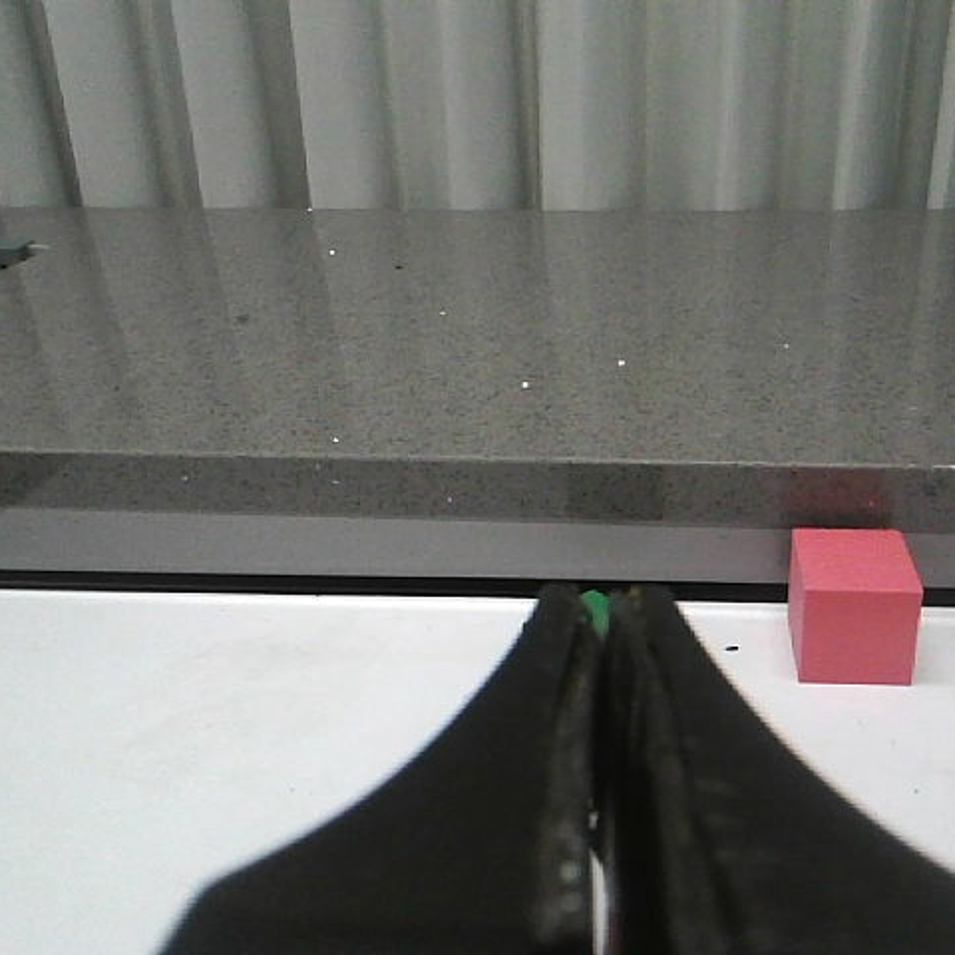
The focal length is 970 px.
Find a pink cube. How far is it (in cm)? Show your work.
Pixel: (856, 591)
Edge pixels: (855, 530), (855, 683)
Size in the image = 683 - 530 = 153 px
Real size ≈ 8.2 cm
Depth = focal length * real size / size in the image = 970 * 8.2 / 153 = 52.0 cm
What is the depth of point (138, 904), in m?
0.410
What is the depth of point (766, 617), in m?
0.577
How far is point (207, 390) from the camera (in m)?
0.657
